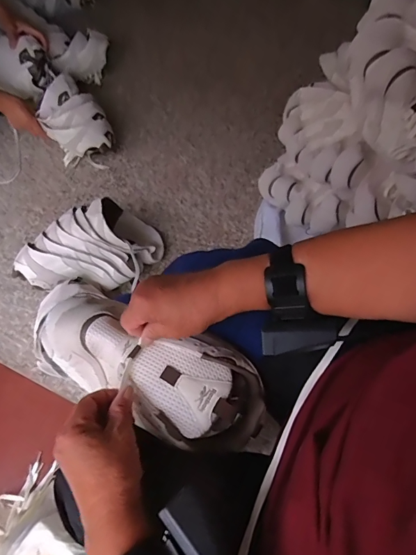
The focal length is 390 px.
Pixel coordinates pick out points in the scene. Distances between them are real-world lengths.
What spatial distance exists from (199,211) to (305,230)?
0.283m

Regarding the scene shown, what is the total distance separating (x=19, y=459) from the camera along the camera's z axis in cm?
79.5

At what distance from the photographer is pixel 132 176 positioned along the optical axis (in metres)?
1.097

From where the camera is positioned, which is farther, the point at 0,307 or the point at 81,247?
the point at 0,307

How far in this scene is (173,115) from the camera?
1195mm

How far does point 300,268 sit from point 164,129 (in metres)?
0.956

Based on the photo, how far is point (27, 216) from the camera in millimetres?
1065

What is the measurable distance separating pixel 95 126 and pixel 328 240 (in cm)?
91.1

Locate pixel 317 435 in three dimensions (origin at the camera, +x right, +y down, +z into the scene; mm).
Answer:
(90, 129, 322)

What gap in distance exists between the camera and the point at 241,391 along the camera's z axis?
427 millimetres

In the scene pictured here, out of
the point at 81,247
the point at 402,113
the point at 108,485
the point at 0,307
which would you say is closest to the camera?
the point at 108,485

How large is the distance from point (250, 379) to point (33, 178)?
969 mm

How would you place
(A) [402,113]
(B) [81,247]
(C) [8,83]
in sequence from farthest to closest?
(C) [8,83], (B) [81,247], (A) [402,113]

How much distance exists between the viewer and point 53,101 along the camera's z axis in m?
1.085

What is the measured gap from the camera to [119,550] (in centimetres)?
28.6

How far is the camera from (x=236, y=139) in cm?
113.2

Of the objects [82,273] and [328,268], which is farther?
[82,273]

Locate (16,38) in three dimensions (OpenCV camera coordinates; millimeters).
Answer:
(-534, -666, 1098)

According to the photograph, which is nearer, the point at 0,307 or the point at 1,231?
the point at 0,307

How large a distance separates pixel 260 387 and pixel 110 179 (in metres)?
0.847

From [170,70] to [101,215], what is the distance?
2.390ft

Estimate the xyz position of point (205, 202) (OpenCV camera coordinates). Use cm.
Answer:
(-0.6, -20.0, 104.5)

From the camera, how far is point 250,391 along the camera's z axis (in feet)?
1.409
